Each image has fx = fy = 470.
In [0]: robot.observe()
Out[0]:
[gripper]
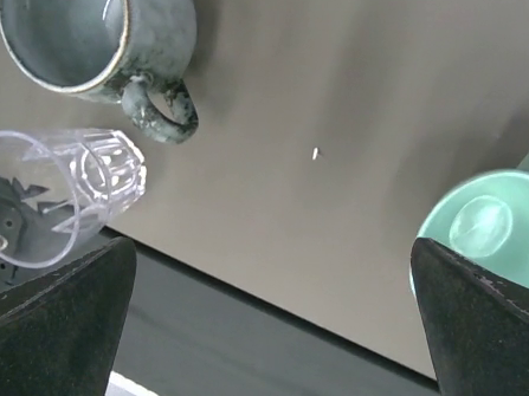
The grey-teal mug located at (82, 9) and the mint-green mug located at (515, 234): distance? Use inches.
Looks like 12.4 inches.

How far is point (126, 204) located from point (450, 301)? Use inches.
Best guess: 10.6 inches.

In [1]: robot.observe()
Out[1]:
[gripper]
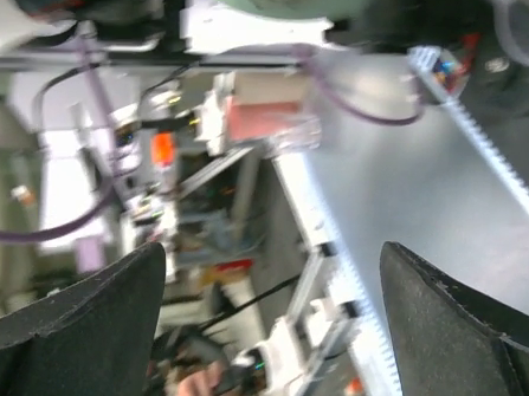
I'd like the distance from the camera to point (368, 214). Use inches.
27.7 inches from the camera.

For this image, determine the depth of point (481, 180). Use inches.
Looks like 18.6 inches.

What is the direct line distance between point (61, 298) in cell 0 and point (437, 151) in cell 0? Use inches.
It's about 9.6 inches.

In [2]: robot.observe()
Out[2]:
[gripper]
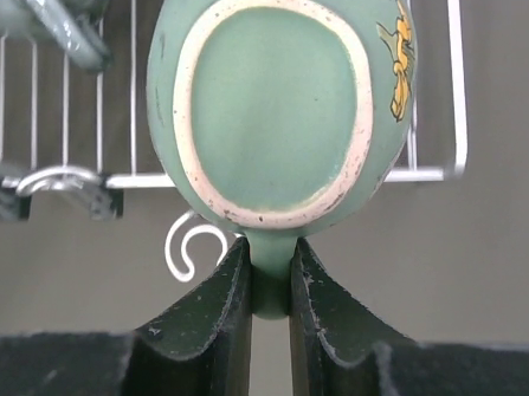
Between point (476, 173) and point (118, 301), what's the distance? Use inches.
approx 11.4 inches

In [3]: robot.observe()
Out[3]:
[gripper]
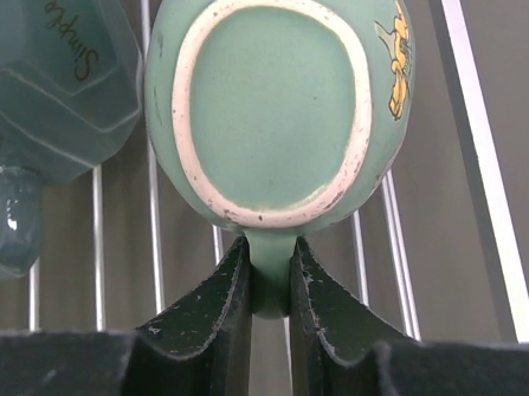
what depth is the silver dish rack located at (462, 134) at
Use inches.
Estimated at 6.0 inches.

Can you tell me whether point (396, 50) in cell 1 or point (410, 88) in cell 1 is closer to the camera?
Looks like point (396, 50) in cell 1.

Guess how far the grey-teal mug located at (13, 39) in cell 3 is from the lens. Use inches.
Around 4.3 inches.

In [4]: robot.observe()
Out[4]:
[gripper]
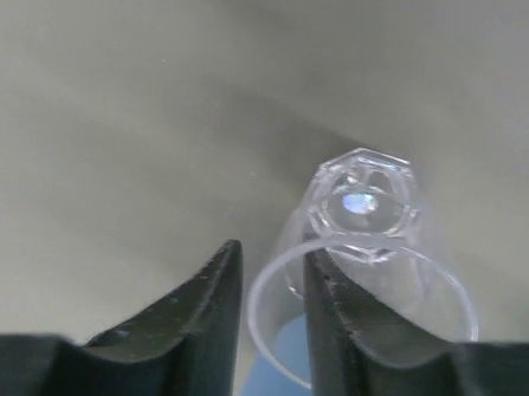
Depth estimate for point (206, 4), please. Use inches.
I'd estimate 6.5 inches.

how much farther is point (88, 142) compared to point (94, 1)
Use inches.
Around 1.3 inches deeper.

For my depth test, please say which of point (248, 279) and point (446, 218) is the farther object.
It would be point (248, 279).

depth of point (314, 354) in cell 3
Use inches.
Roughly 2.7 inches.

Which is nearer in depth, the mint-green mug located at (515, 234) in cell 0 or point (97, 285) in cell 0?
Point (97, 285) in cell 0, I think.

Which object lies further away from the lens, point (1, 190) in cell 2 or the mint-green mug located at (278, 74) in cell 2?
I'd go with point (1, 190) in cell 2.

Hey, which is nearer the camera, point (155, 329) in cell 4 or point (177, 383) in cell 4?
It's point (177, 383) in cell 4.

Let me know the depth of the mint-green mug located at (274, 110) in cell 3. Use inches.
Somewhere near 3.8 inches.

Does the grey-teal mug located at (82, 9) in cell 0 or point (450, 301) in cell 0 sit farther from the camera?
My answer is the grey-teal mug located at (82, 9) in cell 0.

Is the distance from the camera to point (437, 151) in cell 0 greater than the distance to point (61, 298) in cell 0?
Yes

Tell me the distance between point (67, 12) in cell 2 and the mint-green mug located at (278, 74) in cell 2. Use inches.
Straight line: 8.3 inches.

